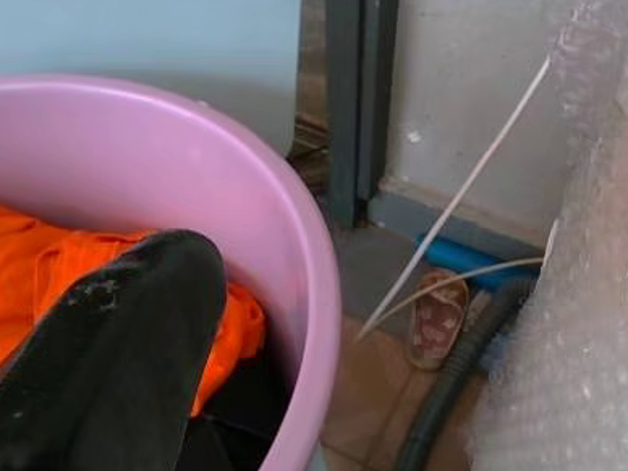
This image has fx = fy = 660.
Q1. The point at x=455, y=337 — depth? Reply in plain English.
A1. Close to 905 mm.

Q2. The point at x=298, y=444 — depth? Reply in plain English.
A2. Close to 239 mm.

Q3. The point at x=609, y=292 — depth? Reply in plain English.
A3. Close to 196 mm.

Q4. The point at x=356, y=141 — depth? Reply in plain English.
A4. Close to 939 mm.

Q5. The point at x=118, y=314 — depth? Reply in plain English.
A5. Close to 73 mm.

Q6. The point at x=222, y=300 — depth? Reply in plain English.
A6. Close to 110 mm.

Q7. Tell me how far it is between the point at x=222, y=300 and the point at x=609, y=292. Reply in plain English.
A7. I get 137 mm.

